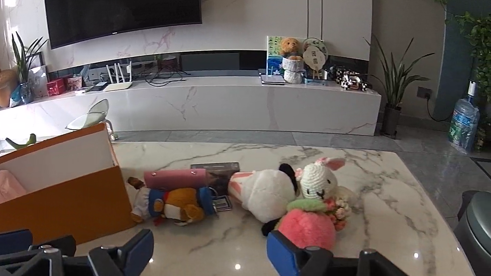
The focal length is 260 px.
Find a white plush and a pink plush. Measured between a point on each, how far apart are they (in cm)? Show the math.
White plush: pixel (264, 193), depth ~ 37.3 cm
Pink plush: pixel (305, 229), depth ~ 31.4 cm
Difference in the image plane ~ 6.1 cm
Depth difference = 37.3 - 31.4 = 5.9 cm
Straight-line distance = sqrt(difference in the image plane**2 + depth difference**2) = sqrt(6.1**2 + 5.9**2) = 8.5 cm
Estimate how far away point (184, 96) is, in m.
1.58
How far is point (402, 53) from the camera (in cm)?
142.9
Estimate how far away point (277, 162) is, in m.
0.56
